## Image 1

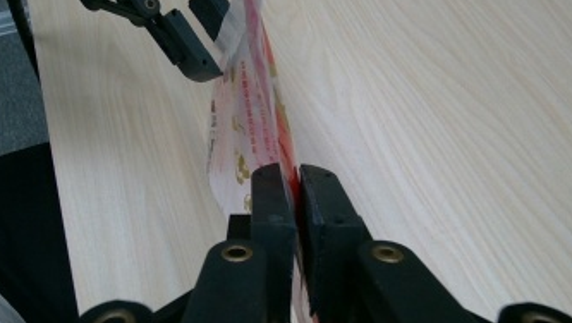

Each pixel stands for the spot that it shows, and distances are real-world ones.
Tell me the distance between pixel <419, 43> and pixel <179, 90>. I'd say 231 millimetres.
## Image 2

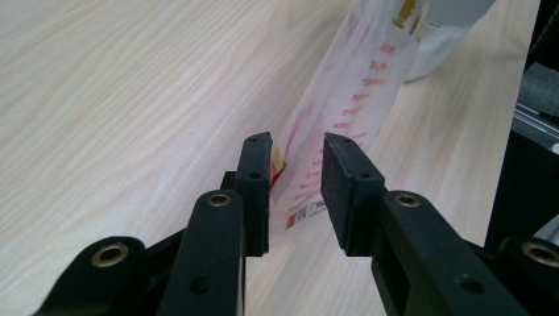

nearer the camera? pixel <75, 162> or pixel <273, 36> Pixel <75, 162> is closer to the camera.
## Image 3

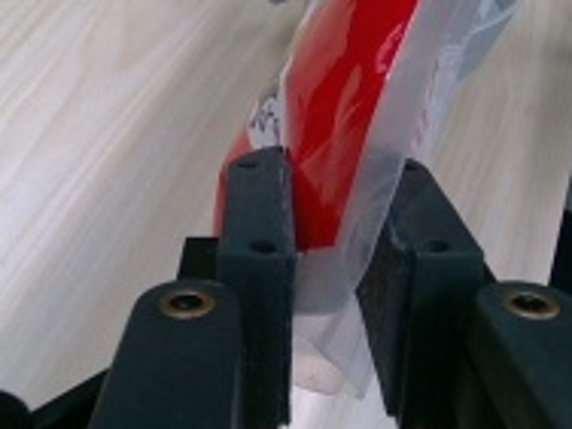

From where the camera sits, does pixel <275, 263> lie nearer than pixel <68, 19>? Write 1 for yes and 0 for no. 1
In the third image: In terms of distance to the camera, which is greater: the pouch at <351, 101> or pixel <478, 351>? The pouch at <351, 101>, it's more distant.
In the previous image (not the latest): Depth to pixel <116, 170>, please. About 211 millimetres from the camera.
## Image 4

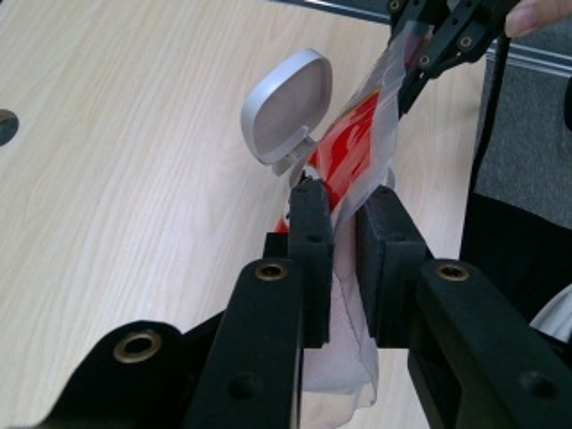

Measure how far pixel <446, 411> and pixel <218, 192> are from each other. 356 millimetres
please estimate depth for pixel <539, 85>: Maybe 1109 millimetres.
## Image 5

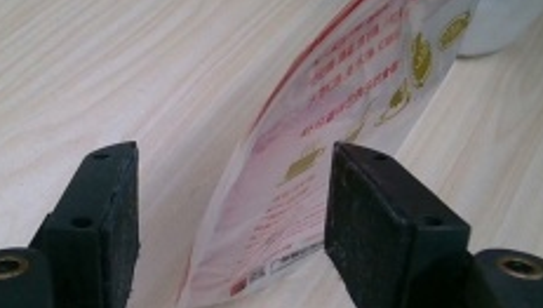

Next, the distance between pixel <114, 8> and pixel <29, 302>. Somewhere around 273 millimetres.
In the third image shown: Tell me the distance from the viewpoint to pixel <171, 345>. Around 69 millimetres.
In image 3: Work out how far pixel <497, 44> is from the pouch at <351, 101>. It comes to 352 millimetres.
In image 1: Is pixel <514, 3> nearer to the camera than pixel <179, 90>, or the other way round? It looks like pixel <179, 90> is nearer.
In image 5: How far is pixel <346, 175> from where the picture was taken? 105 millimetres or so.
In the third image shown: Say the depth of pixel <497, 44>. Depth: 416 millimetres.
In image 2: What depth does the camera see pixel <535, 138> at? Looks like 1082 millimetres.
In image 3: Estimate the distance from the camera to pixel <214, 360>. About 66 millimetres.
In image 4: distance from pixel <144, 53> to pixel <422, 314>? Just about 490 millimetres.
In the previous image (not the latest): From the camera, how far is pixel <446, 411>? Its depth is about 67 millimetres.
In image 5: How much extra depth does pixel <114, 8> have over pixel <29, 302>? Depth difference is 243 millimetres.
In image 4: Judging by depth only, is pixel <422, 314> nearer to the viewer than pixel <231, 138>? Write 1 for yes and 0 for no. 1
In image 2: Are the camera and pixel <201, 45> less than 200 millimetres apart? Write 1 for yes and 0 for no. 0
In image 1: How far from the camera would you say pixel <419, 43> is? It's roughly 369 millimetres from the lens.
